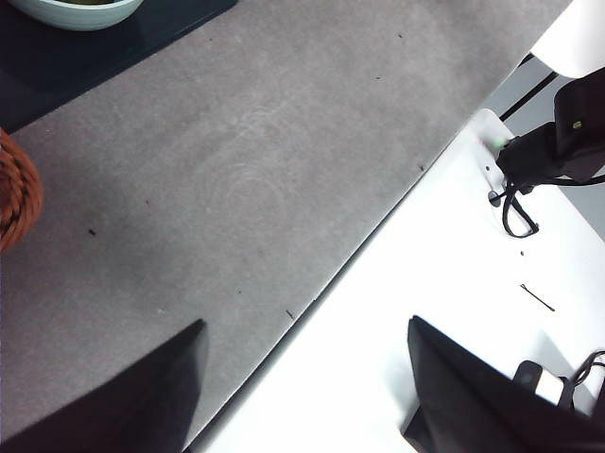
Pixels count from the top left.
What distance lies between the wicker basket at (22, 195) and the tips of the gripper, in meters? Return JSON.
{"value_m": 0.197}
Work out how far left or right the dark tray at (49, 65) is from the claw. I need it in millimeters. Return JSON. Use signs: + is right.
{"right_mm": -191}
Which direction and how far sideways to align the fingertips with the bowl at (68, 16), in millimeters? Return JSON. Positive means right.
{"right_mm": -173}
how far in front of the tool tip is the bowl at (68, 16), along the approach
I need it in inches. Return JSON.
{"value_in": 9.3}
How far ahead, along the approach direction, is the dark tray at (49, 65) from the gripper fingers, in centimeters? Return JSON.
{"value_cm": 23.0}
